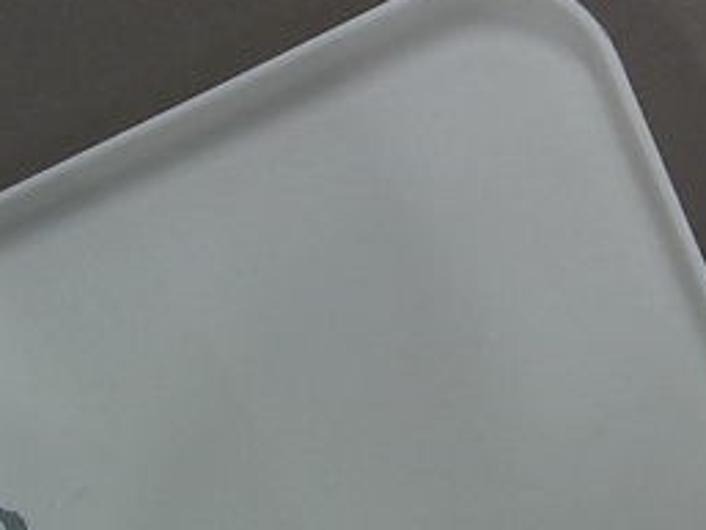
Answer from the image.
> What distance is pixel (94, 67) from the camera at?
approx. 13.1 inches
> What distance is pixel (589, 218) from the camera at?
approx. 12.0 inches
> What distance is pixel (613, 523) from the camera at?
approx. 12.0 inches
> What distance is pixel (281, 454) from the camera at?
approx. 12.7 inches
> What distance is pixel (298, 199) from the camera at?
approx. 12.6 inches
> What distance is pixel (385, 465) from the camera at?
approx. 12.5 inches
